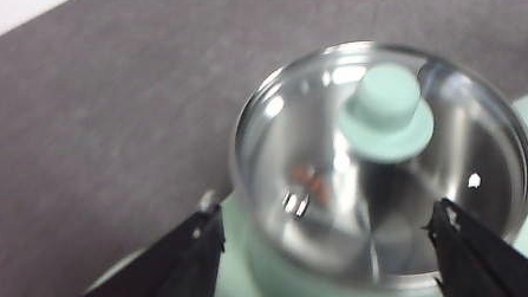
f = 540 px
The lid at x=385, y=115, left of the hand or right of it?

Pretty sure it's right.

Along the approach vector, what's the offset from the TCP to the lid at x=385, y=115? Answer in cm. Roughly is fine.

It's 13 centimeters.

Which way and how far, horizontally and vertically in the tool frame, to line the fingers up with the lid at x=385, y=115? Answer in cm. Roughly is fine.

You'd move 3 centimeters to the right and 3 centimeters down.

